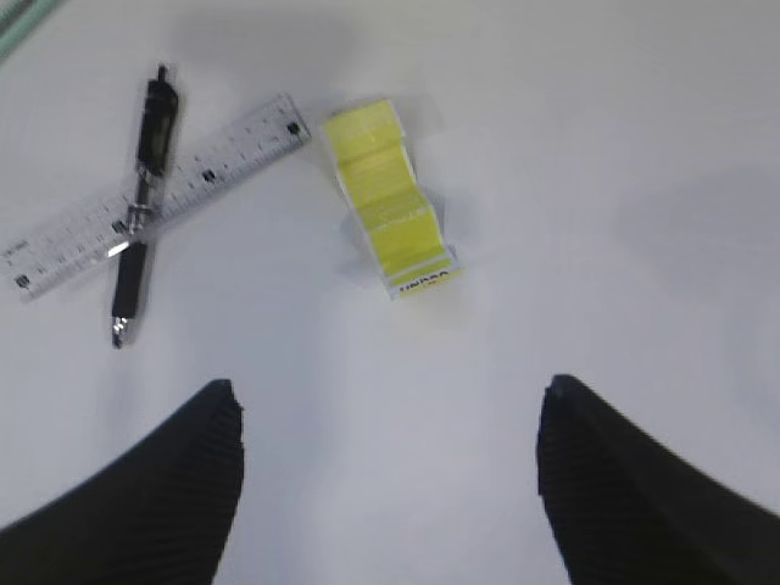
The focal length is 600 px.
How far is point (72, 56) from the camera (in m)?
0.32
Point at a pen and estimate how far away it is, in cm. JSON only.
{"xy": [139, 201], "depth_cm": 30.2}
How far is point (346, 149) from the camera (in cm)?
28.8
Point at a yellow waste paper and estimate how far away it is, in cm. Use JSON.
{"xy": [388, 216], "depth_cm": 30.3}
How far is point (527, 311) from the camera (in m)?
0.31
